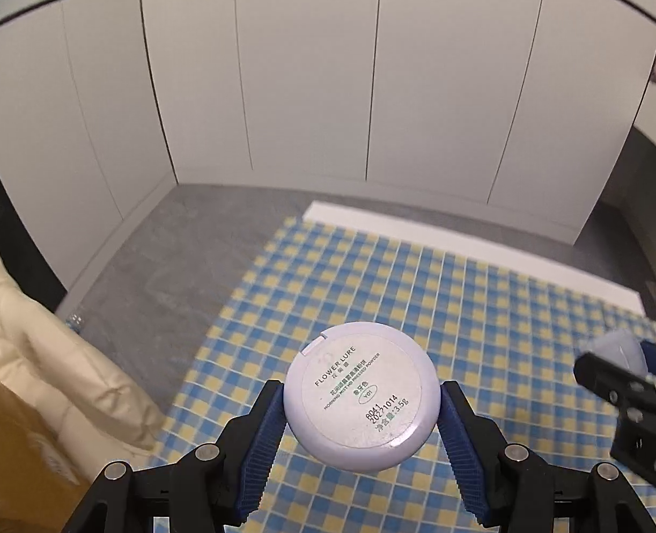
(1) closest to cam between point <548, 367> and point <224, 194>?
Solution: Point <548, 367>.
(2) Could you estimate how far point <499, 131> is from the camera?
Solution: About 919 millimetres.
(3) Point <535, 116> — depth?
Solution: About 836 millimetres.
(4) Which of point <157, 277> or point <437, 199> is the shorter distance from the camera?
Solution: Point <157, 277>.
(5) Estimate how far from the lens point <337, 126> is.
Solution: About 1088 millimetres.
